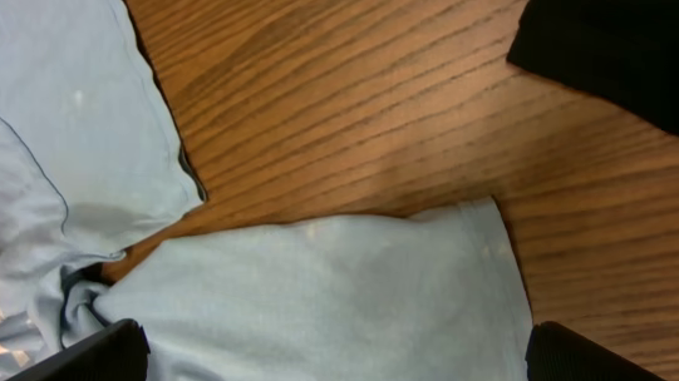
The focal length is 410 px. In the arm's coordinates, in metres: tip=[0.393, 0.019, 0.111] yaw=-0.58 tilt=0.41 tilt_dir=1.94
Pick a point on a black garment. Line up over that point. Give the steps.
Black garment: at (631, 31)
Going straight down, the gripper lands at: (416, 219)
Offset right in the picture ≈ 0.079 m
Offset up in the picture ≈ 0.083 m
Picture right, in the arm's axes = (cos(yaw), sin(yaw)) = (cos(-0.58), sin(-0.58)) = (0.836, -0.548)
Picture up, in the arm's axes = (-sin(yaw), cos(yaw)) = (0.548, 0.836)
Move = offset right * picture right + offset up * picture up = 0.079 * (0.836, -0.548) + 0.083 * (0.548, 0.836) = (0.112, 0.026) m
Target = tip + move = (0.393, 0.019) + (0.112, 0.026) = (0.505, 0.045) m
Length of the move = sqrt(0.112^2 + 0.026^2) = 0.115 m
Lined up to begin with (within 0.02 m)? 0.115 >= 0.02, so no
